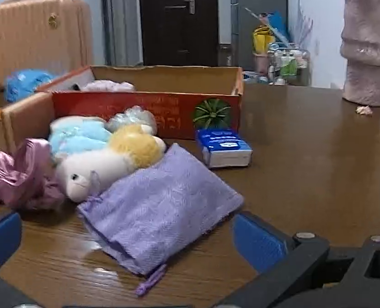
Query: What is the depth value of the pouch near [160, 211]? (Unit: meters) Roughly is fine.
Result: 0.29
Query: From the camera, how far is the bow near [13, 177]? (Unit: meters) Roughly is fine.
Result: 0.31
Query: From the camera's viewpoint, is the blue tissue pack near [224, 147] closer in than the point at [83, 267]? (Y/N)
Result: N
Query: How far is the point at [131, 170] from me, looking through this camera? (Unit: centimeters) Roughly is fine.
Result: 34
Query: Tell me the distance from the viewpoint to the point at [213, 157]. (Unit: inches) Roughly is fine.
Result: 16
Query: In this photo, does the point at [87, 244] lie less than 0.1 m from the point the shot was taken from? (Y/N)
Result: N
